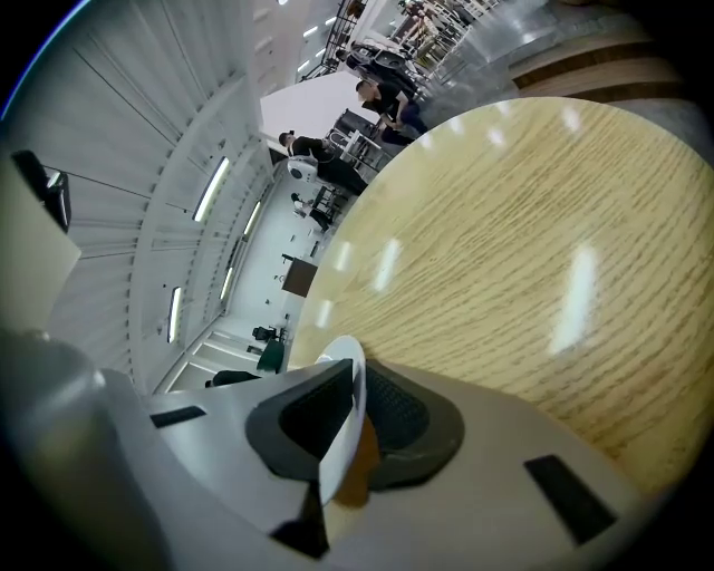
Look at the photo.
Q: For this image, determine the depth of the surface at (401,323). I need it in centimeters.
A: 11.4 centimeters or so.
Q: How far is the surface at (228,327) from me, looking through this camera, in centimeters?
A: Around 484.5 centimeters.
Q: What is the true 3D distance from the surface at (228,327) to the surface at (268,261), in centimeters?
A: I'd say 273.4 centimeters.
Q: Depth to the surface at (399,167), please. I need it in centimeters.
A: That's 20.1 centimeters.
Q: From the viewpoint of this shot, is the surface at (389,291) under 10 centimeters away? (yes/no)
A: No.
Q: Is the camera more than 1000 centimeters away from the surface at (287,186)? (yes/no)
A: No.
